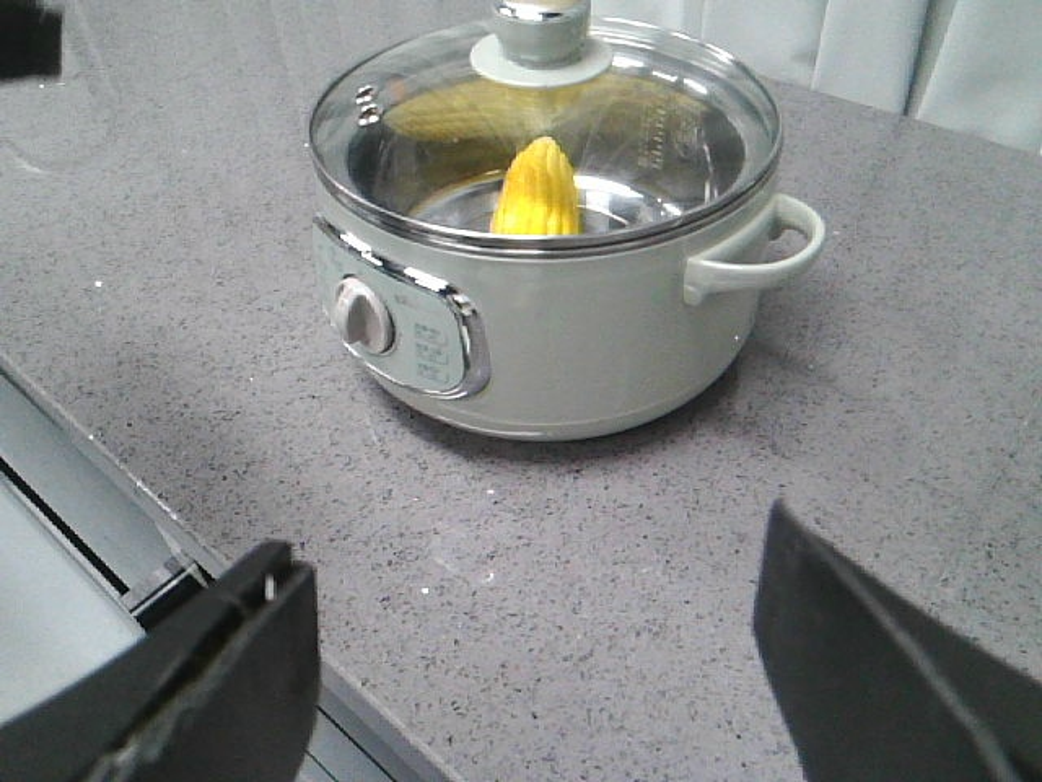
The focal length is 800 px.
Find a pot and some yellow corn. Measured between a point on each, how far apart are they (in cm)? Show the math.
Pot: pixel (580, 334), depth ≈ 35.5 cm
Yellow corn: pixel (538, 204), depth ≈ 42.9 cm
Offset across the image ≈ 7.5 cm
Depth offset = 42.9 - 35.5 = 7.4 cm
Distance = √(offset across the image² + depth offset²) = √(7.5² + 7.4²) = 10.5 cm
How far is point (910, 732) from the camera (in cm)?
7.4
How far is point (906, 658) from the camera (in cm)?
7.8
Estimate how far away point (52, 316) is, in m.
0.524
